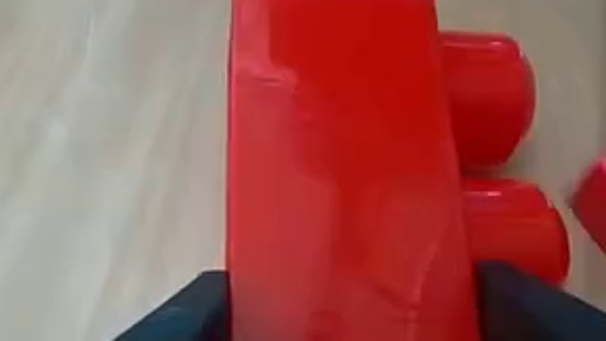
Query: Now determine: pixel (575, 276) or pixel (280, 167), which is farther from the camera?
Result: Pixel (575, 276).
Query: Distance, the red two-stud brick seen at (331, 245) to pixel (592, 152)?
Result: 7.3 centimeters.
Query: Do you think the red two-stud brick seen at (331, 245) or pixel (165, 104) is closer to the camera?
Result: The red two-stud brick seen at (331, 245).
Query: is pixel (245, 41) more distant from the lens than pixel (165, 264)
Result: No.
Query: So how far away from us is pixel (592, 152) in this picture?
Result: 14.4 centimeters.
Query: Distance between pixel (280, 167) and pixel (575, 276) please
Result: 6.6 centimeters.
Query: Please estimate how far pixel (165, 264) lies from pixel (245, 41).
Result: 4.8 centimeters.
